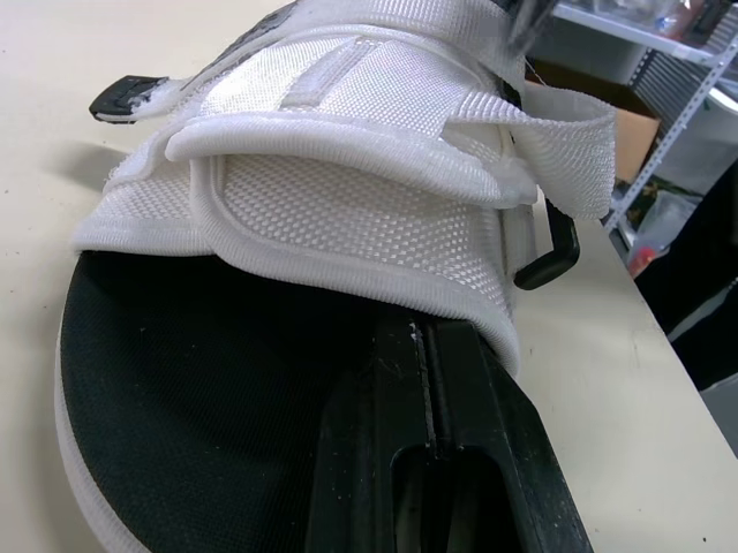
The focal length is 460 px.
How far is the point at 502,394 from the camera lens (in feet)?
0.207

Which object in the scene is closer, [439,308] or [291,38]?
[439,308]

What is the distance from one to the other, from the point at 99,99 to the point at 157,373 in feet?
0.387

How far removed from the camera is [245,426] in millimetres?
87

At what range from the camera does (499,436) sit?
5.6cm

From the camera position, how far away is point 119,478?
0.251ft

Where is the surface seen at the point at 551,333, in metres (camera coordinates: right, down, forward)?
(0.062, 0.019, 0.153)

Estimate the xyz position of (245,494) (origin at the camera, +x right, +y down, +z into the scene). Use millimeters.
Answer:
(-22, 38, 78)

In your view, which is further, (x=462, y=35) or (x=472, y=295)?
(x=462, y=35)

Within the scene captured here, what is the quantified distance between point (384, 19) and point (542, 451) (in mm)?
101

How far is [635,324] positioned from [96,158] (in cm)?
21.0

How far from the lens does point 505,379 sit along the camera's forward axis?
0.066 meters

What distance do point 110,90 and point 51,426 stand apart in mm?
129

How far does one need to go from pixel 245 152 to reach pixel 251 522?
0.063 meters

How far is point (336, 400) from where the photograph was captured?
67 mm

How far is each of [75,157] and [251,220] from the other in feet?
0.388

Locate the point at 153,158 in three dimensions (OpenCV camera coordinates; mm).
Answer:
(-48, -26, 100)

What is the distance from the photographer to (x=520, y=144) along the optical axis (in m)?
0.093

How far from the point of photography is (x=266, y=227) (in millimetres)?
80

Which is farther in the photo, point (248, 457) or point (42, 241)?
point (42, 241)

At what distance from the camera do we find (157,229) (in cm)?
9.5
